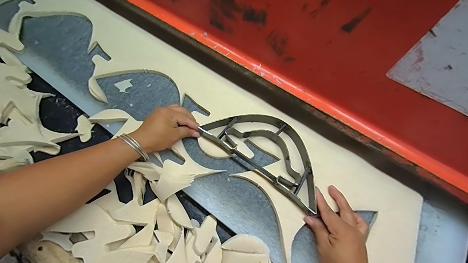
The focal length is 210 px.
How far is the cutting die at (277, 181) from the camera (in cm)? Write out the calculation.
Endpoints: (199, 127), (316, 214)
Physical size ~ 28.5 cm
Size in pixels = sqrt((316 - 199)**2 + (214 - 127)**2) = 146 px
Distance = focal length * physical size / size in pixels = 210 * 28.5 / 146 = 41.0 cm
